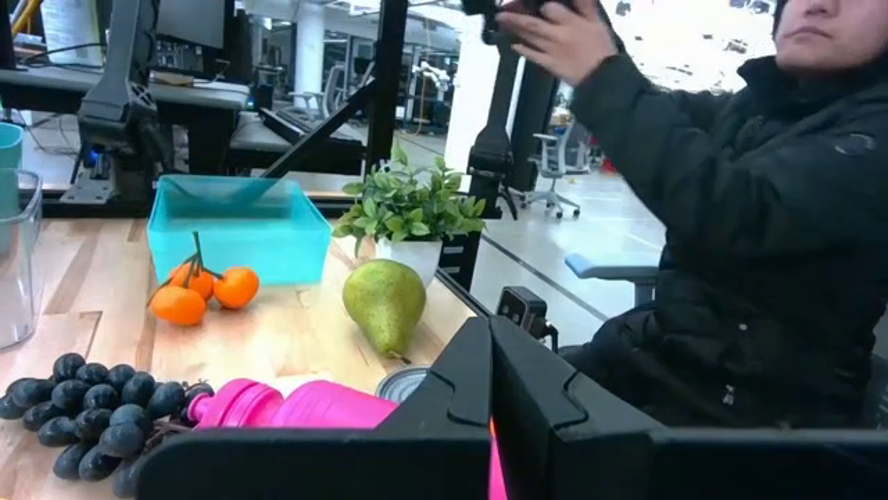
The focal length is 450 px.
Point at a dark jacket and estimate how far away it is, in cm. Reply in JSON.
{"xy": [794, 300], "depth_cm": 49.0}
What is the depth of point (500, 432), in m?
0.09
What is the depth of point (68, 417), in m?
0.28
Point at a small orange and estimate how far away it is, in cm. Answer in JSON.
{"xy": [236, 286], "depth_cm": 43.6}
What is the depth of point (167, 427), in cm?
25.1
